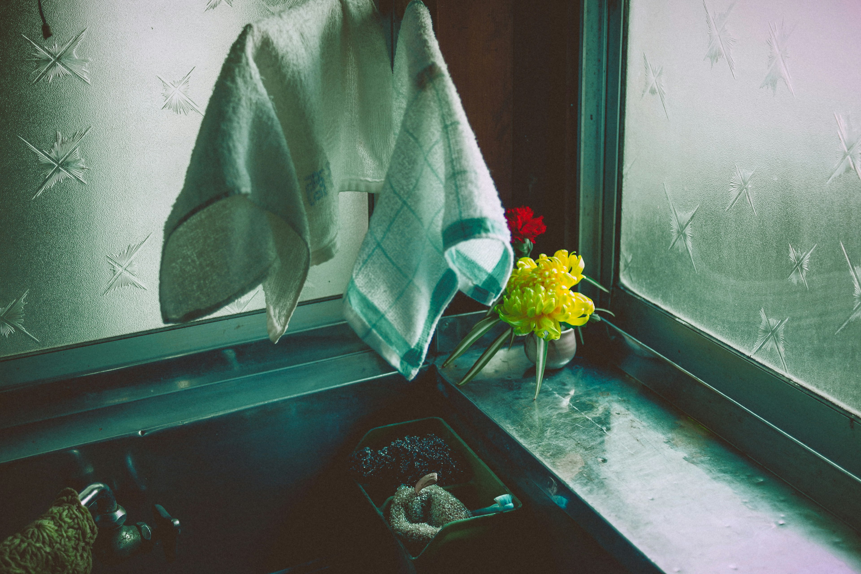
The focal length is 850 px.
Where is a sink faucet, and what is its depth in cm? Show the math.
Pixel: (123, 534)
Edge pixels: (81, 503), (176, 549)
Span in pixels = √((176 - 81)² + (549 - 503)²) = 106 px
Real span ≈ 9.9 cm
Depth = focal length · real span / span in pixels = 850 · 9.9 / 106 = 79.4 cm
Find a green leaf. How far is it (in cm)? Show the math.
Pixel: (473, 337)
Edge pixels: (442, 365), (498, 317)
Span in pixels = √((498 - 442)² + (365 - 317)²) = 74 px
Real span ≈ 8.6 cm
Depth = focal length · real span / span in pixels = 850 · 8.6 / 74 = 98.8 cm
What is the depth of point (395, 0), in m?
0.95
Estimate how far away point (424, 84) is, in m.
0.66
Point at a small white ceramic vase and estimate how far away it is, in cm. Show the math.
Pixel: (554, 348)
Edge pixels: (525, 351), (576, 347)
Span in pixels = √((576 - 525)² + (351 - 347)²) = 51 px
Real span ≈ 6.0 cm
Depth = focal length · real span / span in pixels = 850 · 6.0 / 51 = 100.0 cm
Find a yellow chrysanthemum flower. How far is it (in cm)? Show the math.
Pixel: (545, 295)
Edge pixels: (508, 323), (584, 266)
Span in pixels = √((584 - 508)² + (323 - 266)²) = 95 px
Real span ≈ 10.5 cm
Depth = focal length · real span / span in pixels = 850 · 10.5 / 95 = 93.9 cm
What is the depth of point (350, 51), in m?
0.74
